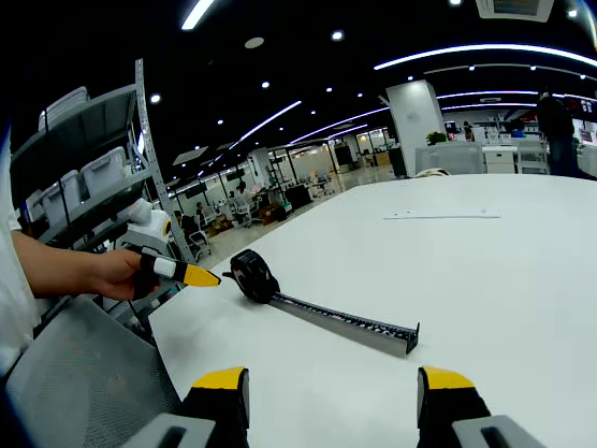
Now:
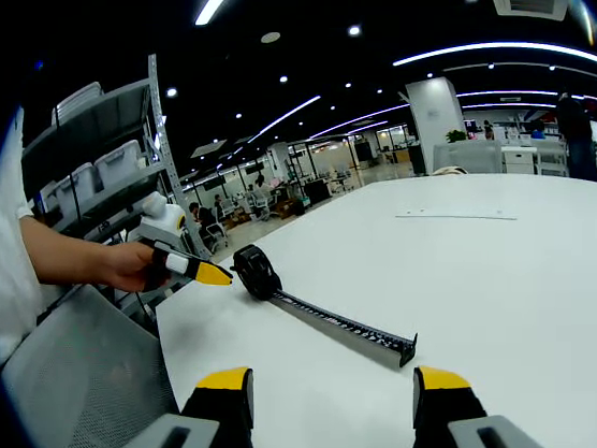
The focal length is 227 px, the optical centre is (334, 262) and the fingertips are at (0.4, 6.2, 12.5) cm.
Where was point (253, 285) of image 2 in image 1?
[252, 289]
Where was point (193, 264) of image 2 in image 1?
[181, 268]
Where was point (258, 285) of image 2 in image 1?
[256, 288]
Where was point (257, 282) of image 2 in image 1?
[255, 285]
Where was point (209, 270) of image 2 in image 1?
[197, 272]
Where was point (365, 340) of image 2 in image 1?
[370, 332]
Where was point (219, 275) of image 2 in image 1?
[208, 277]
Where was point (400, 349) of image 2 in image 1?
[405, 338]
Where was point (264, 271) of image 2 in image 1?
[263, 275]
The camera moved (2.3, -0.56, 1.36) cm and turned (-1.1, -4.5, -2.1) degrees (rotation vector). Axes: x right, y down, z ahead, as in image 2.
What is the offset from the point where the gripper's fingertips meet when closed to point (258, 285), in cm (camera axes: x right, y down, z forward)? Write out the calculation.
In image 1: (256, 288)
Lens distortion: small
Without the rotation = (256, 288) rotated by (1.1, 4.5, 2.1) degrees = (275, 281)
Disparity in x = 275 − 258 = 17 px
Pixels from centre = 275 − 334 = -59 px
Depth = (focal length × move right − pixels from centre × move ahead) ÷ disparity = (227 × 2.3 − (-59) × 1.36) ÷ 17 = (522.1 − (-80.24)) ÷ 17 = 602.34 ÷ 17 = 35.4 cm
Right of the camera ≈ -12.4 cm
Down from the camera ≈ 3.6 cm
Offset = (right, down, depth) − fingertips = (-12.4, 3.6, 35.4) − (0.4, 6.2, 12.5) = (-12.8, -2.6, 22.9) cm
Between the fingers? no
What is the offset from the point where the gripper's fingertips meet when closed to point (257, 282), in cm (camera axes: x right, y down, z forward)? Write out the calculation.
In image 1: (255, 285)
Lens distortion: small
Without the rotation = (255, 285) rotated by (1.1, 4.5, 2.1) degrees = (274, 278)
Disparity in x = 274 − 257 = 17 px
Pixels from centre = 274 − 334 = -60 px
Depth = (focal length × move right − pixels from centre × move ahead) ÷ disparity = (227 × 2.3 − (-60) × 1.36) ÷ 17 = (522.1 − (-81.6)) ÷ 17 = 603.7 ÷ 17 = 35.5 cm
Right of the camera ≈ -12.6 cm
Down from the camera ≈ 3.1 cm
Offset = (right, down, depth) − fingertips = (-12.6, 3.1, 35.5) − (0.4, 6.2, 12.5) = (-13.0, -3.1, 23.0) cm
Between the fingers? no
